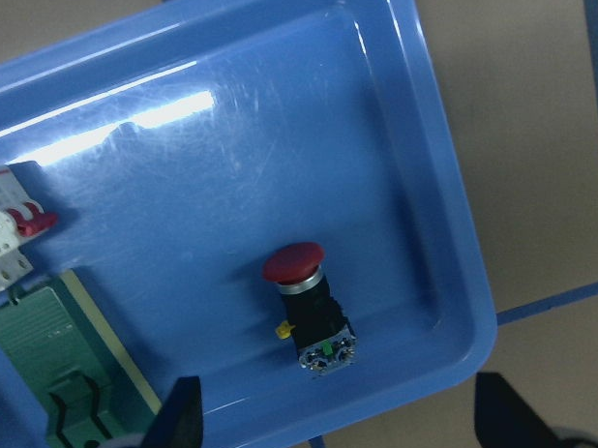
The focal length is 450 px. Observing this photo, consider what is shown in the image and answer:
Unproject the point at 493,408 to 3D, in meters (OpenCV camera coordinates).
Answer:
(0.057, 0.054, 0.131)

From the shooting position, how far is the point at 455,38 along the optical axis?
26.3 cm

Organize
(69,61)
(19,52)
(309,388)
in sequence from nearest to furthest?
(69,61)
(19,52)
(309,388)

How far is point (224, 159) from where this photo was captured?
0.876ft

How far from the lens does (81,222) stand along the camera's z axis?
26.6 centimetres

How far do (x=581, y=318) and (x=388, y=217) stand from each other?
16.3 centimetres

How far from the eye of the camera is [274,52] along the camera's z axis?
0.256m

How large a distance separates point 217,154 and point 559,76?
215mm

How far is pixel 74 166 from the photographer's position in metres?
0.259

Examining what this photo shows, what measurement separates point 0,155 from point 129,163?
0.231 feet

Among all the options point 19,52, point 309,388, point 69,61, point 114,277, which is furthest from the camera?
point 309,388

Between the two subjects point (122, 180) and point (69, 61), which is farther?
point (122, 180)

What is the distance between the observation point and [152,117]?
25.7cm

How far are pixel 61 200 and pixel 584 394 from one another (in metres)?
0.386

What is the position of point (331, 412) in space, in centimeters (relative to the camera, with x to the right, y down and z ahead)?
(2.0, 11.9, 28.3)

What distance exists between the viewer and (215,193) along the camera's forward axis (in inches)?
10.67

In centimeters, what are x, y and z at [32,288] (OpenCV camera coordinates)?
(-14.9, 3.6, 25.0)

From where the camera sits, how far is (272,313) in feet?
0.961

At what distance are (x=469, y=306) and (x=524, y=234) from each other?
0.068 metres

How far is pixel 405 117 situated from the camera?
0.253 m

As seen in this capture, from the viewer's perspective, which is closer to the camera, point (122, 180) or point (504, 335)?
point (122, 180)

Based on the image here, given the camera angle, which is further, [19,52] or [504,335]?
[504,335]

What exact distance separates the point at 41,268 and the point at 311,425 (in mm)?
192
